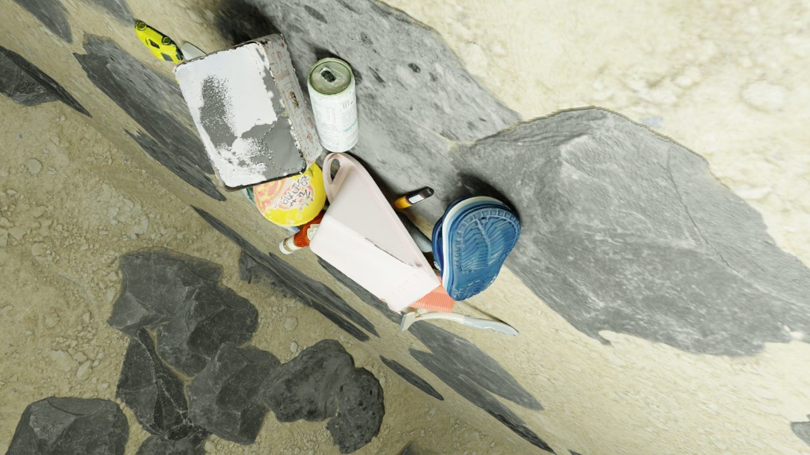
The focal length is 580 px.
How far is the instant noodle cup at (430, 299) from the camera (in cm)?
112.8
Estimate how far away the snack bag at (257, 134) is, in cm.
101.5
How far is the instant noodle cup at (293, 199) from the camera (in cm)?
113.4
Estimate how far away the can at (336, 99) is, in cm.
76.4
